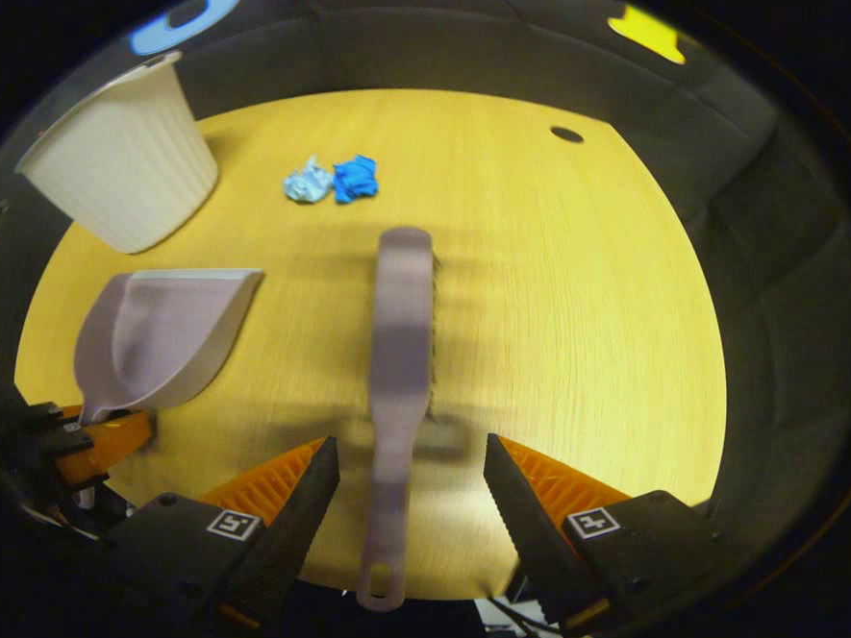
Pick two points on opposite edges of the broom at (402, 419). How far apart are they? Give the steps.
Physical size ≈ 3.0 cm
Endpoints: (370, 418), (425, 421)
Size in pixels = √((425 − 370)² + (421 − 418)²) = 55 px
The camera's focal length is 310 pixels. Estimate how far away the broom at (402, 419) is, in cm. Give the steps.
Distance from the camera = focal length × physical size ÷ size in pixels = 310 × 3.0 ÷ 55 = 16.9 cm
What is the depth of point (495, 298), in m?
0.219
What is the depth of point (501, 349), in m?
0.204
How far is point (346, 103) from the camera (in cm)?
35.7
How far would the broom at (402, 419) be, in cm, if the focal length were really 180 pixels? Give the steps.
Distance from the camera = focal length × physical size ÷ size in pixels = 180 × 3.0 ÷ 55 = 9.8 cm
